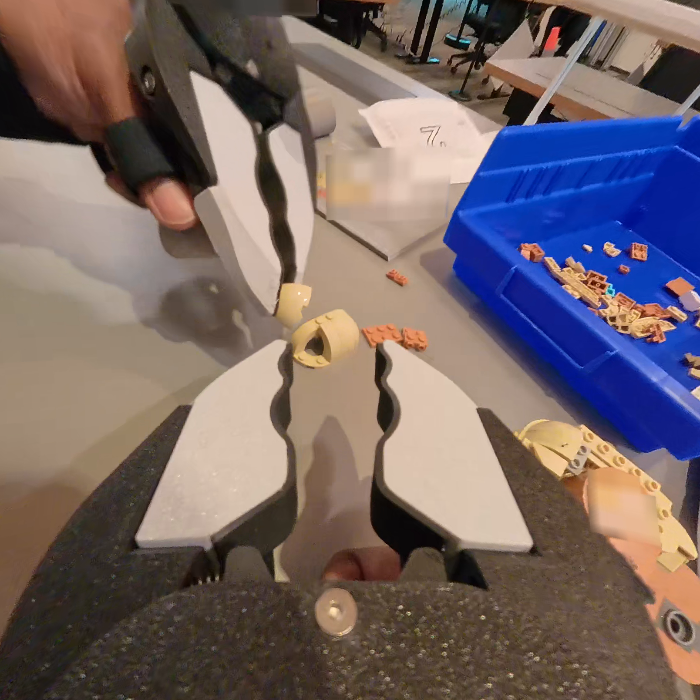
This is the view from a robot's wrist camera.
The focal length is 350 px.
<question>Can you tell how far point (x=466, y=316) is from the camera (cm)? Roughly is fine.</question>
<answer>28 cm or so.</answer>
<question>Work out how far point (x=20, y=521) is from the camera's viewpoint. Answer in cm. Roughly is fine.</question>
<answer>Looks like 13 cm.</answer>
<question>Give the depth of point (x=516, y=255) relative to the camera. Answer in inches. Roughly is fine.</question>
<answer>Somewhere near 10 in.</answer>
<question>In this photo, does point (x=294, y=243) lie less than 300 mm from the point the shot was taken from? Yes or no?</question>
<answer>yes</answer>
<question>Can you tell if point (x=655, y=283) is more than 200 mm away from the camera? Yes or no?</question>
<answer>yes</answer>
